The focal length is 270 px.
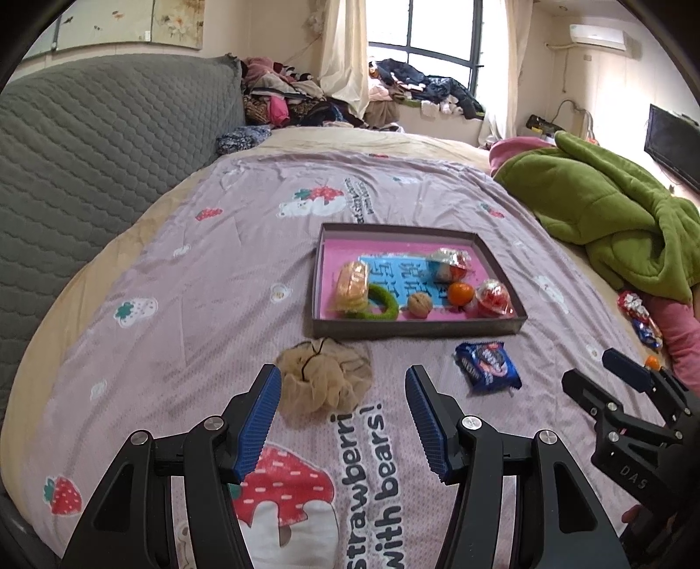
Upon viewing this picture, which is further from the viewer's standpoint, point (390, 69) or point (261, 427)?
point (390, 69)

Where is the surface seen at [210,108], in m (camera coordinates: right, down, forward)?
(-0.646, -0.918, 0.929)

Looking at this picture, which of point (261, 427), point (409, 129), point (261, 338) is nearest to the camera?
point (261, 427)

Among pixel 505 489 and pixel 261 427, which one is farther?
pixel 505 489

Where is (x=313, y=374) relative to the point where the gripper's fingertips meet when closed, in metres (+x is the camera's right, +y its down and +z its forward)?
(-0.030, 0.033, 0.108)

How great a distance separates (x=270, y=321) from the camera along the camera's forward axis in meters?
0.332

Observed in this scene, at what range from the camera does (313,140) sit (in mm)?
1145

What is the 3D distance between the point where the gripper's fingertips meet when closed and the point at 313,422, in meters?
0.148

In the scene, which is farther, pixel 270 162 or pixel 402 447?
pixel 270 162

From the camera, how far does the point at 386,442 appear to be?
0.765ft

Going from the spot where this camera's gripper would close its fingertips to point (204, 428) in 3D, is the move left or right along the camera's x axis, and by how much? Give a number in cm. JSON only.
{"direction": "left", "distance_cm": 4.4}

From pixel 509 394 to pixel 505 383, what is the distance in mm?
22

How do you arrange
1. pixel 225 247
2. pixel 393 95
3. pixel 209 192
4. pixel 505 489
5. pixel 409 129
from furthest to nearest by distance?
pixel 409 129 > pixel 393 95 > pixel 209 192 > pixel 225 247 > pixel 505 489

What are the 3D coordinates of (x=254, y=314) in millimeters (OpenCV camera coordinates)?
(-118, 18, 337)

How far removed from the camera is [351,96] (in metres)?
1.847

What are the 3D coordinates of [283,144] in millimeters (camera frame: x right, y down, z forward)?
(-284, -712, 1067)

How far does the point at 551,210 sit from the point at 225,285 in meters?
0.864

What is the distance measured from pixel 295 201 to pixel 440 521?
2.025 feet

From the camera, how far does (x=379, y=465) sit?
21.2 centimetres

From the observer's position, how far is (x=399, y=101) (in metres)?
2.149

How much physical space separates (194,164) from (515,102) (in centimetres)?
292.5

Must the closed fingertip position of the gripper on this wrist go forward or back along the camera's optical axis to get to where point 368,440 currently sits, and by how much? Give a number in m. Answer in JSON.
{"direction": "forward", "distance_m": 0.104}

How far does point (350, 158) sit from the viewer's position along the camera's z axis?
0.819m

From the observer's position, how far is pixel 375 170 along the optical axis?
756 millimetres

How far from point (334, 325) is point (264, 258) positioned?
194mm

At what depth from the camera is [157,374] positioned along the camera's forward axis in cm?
25.7

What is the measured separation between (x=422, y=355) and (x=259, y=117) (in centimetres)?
174.4
